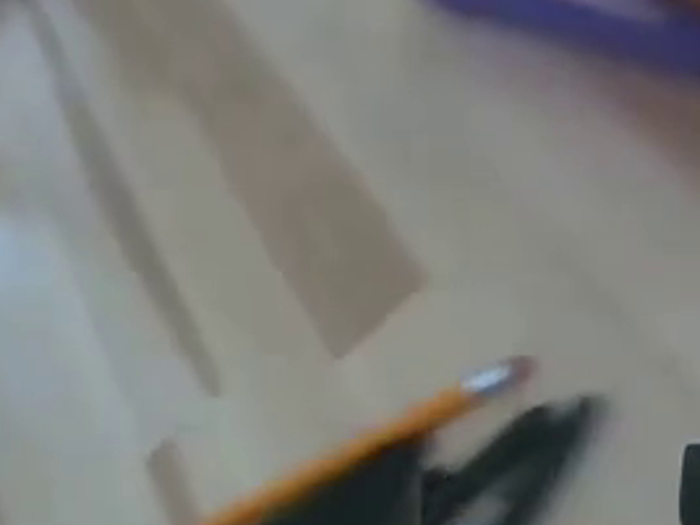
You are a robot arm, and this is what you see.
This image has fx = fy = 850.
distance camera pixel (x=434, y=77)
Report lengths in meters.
0.35 m
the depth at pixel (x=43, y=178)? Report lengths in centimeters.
46 cm
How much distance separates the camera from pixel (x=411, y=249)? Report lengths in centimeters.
32 cm
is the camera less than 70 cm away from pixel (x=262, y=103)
Yes
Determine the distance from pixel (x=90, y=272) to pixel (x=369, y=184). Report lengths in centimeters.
15 cm
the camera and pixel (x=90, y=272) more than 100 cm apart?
No
